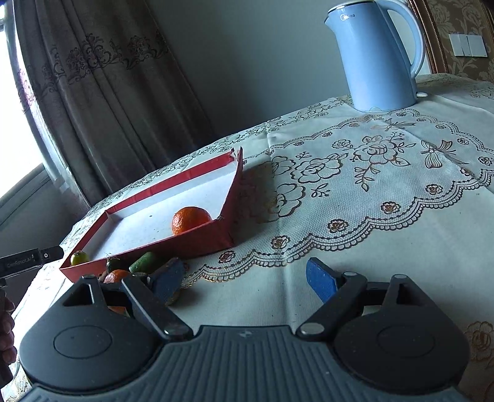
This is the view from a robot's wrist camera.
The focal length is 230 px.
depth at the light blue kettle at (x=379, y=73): 13 inches.
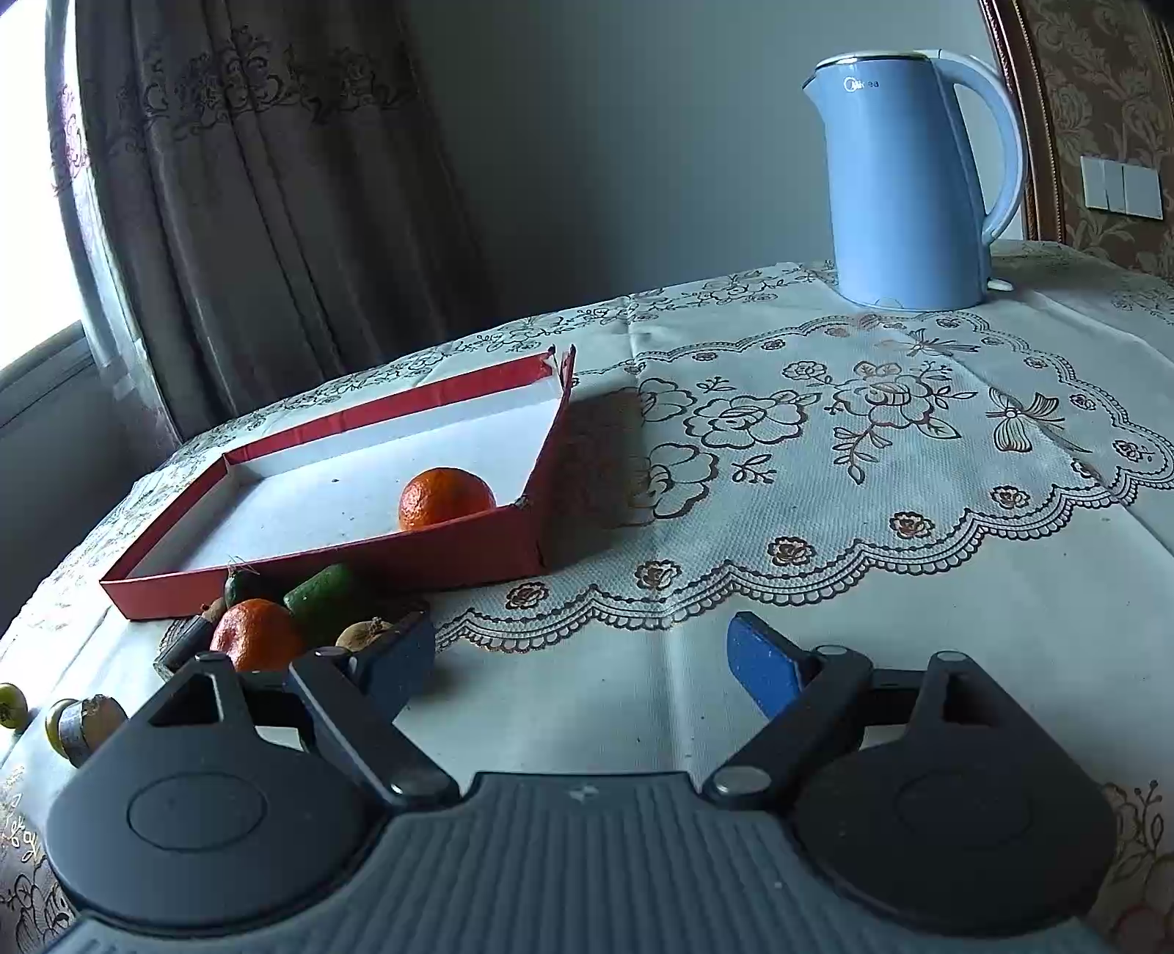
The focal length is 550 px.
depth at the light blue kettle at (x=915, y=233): 14 inches.
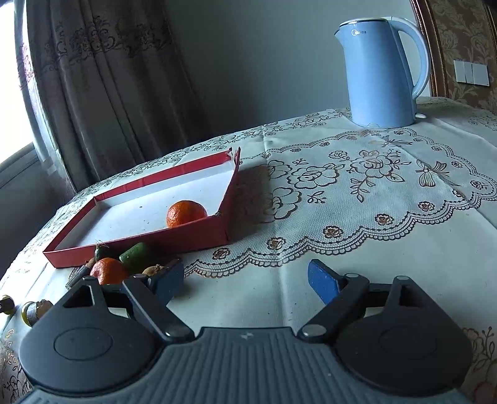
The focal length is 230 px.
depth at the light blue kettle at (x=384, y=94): 14 inches.
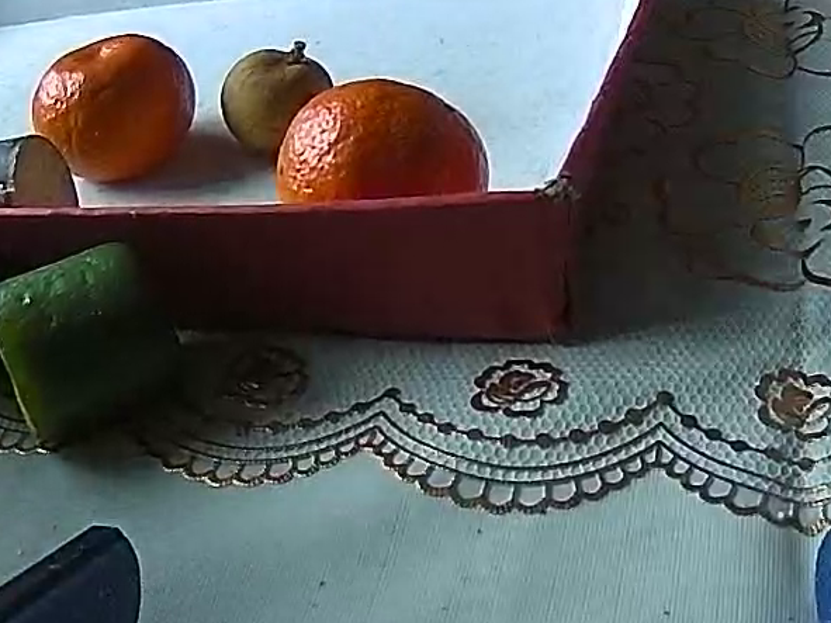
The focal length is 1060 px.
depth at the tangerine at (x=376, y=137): 8 inches.
